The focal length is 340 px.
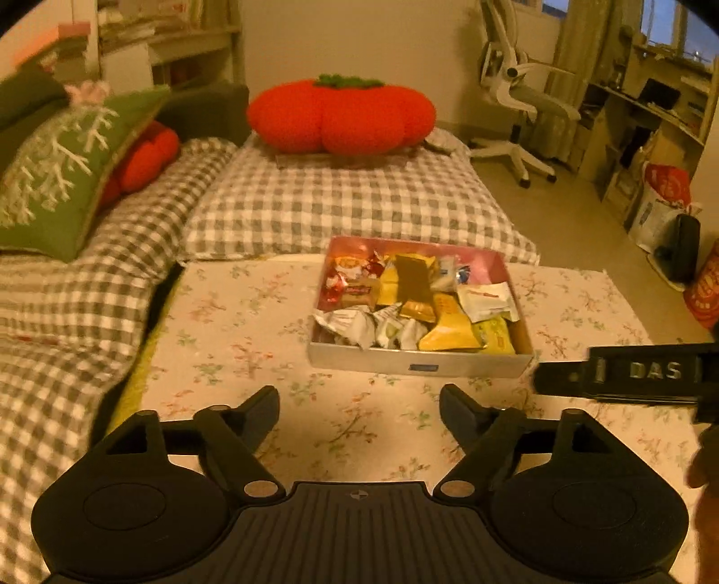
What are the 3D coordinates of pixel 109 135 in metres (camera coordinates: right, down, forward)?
(-0.426, -0.296, 0.393)

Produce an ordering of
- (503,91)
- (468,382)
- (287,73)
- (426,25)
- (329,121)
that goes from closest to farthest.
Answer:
(468,382) → (329,121) → (503,91) → (426,25) → (287,73)

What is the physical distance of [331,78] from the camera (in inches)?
21.67

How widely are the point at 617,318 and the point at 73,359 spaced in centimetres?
80.7

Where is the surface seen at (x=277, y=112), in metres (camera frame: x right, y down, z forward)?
(-0.143, -0.342, 0.497)

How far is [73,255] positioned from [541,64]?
69.65 inches

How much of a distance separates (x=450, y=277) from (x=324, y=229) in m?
0.201

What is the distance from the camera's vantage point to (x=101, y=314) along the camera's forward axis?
0.335 meters

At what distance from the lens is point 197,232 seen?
458 mm

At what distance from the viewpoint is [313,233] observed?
0.488 metres

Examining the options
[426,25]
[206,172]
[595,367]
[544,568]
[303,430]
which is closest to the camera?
[544,568]

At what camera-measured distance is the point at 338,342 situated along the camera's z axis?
36.1cm

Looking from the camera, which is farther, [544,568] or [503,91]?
[503,91]

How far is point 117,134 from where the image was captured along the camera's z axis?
407mm

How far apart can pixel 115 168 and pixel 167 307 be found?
0.321 metres

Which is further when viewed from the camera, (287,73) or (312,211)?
(287,73)

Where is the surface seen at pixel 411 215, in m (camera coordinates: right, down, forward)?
(0.078, -0.145, 0.498)

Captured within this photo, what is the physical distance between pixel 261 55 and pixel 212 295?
2.036 metres

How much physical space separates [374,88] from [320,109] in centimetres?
13.5

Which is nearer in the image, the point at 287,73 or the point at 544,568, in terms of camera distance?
the point at 544,568

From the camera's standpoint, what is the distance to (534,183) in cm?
161.6

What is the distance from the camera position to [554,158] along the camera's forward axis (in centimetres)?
193.5

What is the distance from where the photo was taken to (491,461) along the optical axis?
0.069 metres
